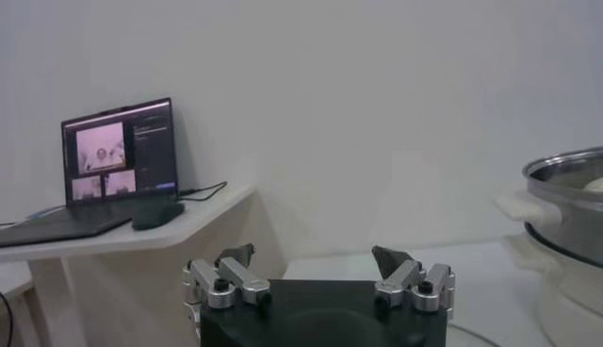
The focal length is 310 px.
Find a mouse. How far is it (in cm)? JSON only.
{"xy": [154, 216], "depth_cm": 53.2}
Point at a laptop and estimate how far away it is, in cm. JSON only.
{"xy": [118, 141], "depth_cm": 81.7}
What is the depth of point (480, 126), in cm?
66.8
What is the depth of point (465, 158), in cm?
68.4
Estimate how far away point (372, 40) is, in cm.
69.0
